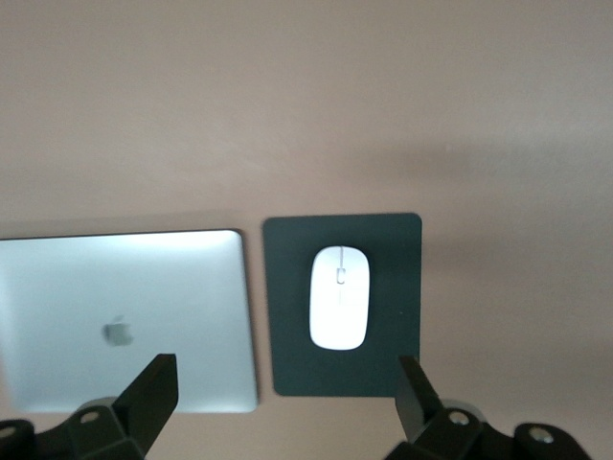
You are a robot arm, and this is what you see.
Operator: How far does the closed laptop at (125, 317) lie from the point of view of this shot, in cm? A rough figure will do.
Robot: 40 cm or so.
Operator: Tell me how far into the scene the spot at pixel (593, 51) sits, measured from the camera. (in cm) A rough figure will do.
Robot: Somewhere near 33 cm.
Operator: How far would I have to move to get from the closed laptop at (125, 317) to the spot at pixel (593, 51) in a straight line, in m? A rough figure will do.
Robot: The distance is about 0.53 m.
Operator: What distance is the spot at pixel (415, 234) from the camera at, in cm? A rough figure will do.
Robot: Roughly 37 cm from the viewpoint.
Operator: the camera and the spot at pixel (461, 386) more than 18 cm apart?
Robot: Yes.
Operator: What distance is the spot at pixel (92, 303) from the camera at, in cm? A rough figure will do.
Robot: Around 40 cm.
